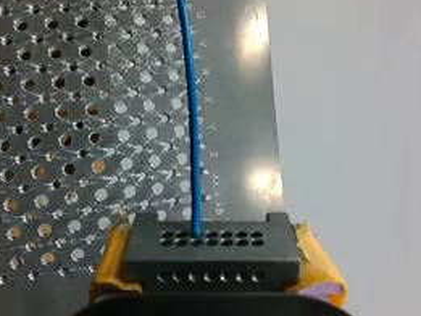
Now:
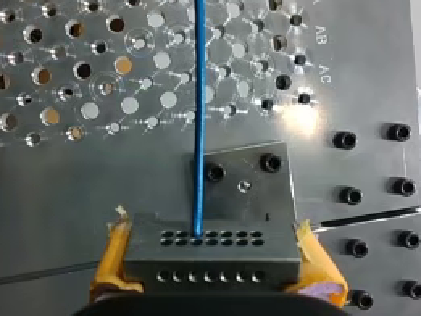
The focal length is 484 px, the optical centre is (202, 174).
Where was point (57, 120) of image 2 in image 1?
[23, 265]
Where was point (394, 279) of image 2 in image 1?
out of view
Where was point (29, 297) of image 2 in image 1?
out of view
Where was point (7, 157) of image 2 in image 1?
out of view
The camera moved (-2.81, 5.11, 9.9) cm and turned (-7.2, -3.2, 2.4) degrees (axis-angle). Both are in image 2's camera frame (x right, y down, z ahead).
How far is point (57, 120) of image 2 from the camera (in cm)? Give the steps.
In image 1: (23, 265)
Lens distortion: small
Without the rotation = (23, 265) rotated by (7.2, 3.2, -2.4) degrees = (58, 209)
Shift in y = 209 − 120 = 89 px
Pixels from centre = 209 − 174 = 35 px
Depth = (focal length × move down − pixels from centre × move ahead) ÷ shift = (484 × 5.11 − 35 × 9.9) ÷ 89 = (2473.24 − 346.5) ÷ 89 = 2126.74 ÷ 89 = 23.9 cm
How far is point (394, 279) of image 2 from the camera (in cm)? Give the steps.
In image 1: out of view, so can't triangulate
Depth ≈ 27.4 cm
